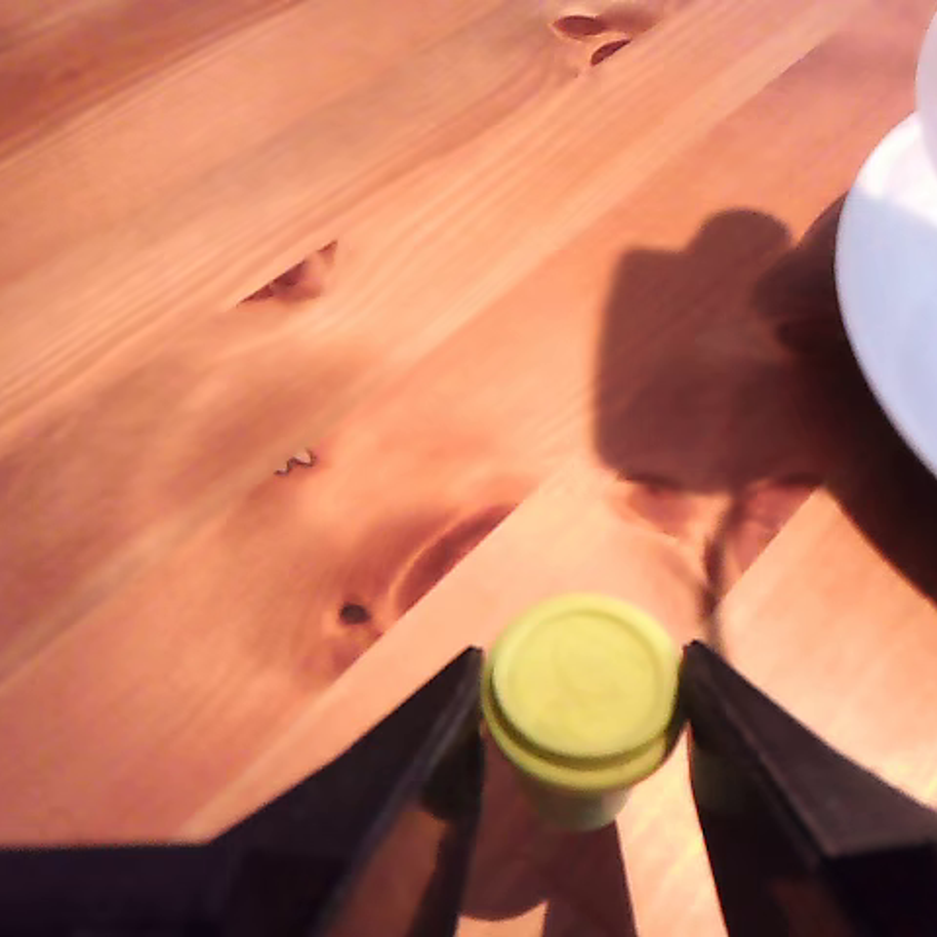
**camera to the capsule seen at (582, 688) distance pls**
122 mm

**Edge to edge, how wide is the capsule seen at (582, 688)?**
28 mm

